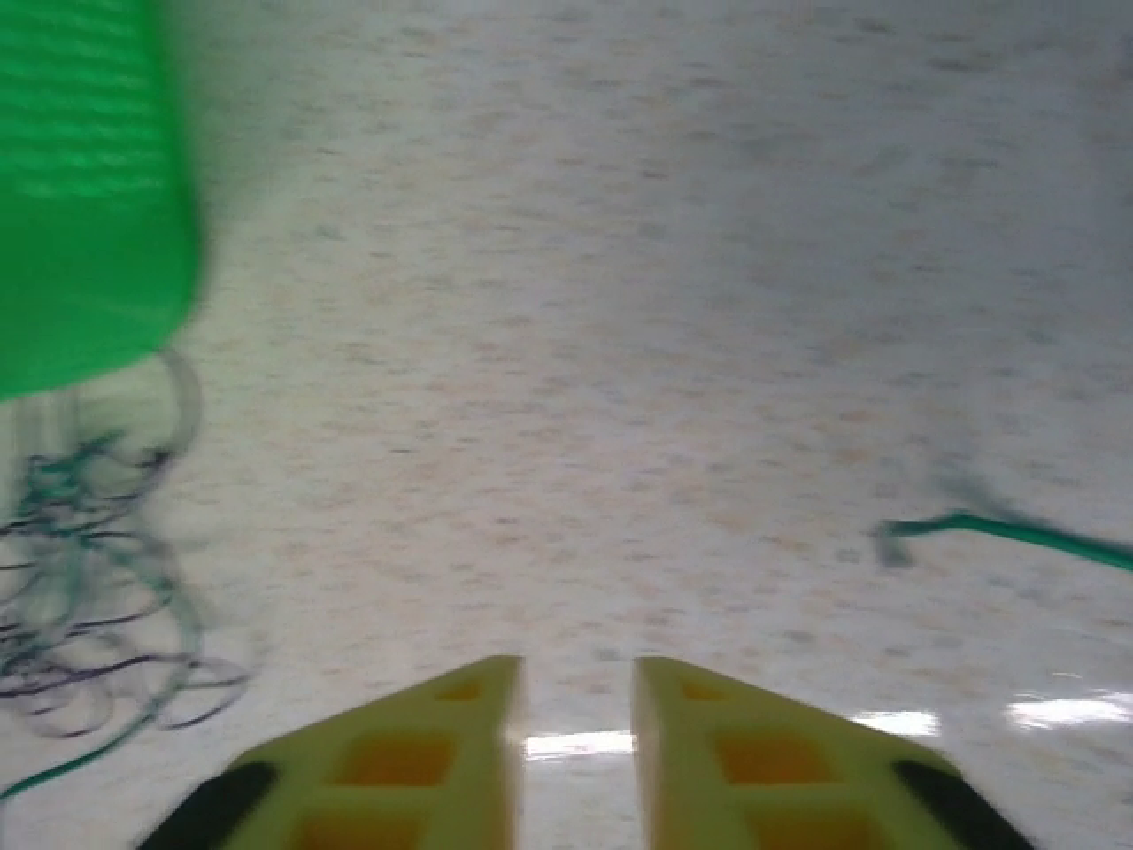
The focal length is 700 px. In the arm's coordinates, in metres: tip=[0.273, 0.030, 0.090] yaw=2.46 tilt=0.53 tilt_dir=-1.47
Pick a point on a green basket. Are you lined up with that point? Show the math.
Green basket: pixel (100, 238)
Spot straight below the gripper: (705, 543)
Error right in the image ≈ -0.152 m
Error up in the image ≈ 0.079 m
Image right, in the arm's axes = (cos(yaw), sin(yaw)) = (cos(2.46), sin(2.46)) = (-0.777, 0.630)
Image up, in the arm's axes = (-sin(yaw), cos(yaw)) = (-0.630, -0.777)
Move = error right × image right + error up × image up = -0.152 × (-0.777, 0.630) + 0.079 × (-0.630, -0.777) = (0.068, -0.157) m
Goal = tip + move = (0.273, 0.030) + (0.068, -0.157) = (0.341, -0.127) m
Length of the move = √(0.068² + (-0.157)²) = 0.171 m
Lined up (within 0.02 m)? 0.171 ≥ 0.02, so no
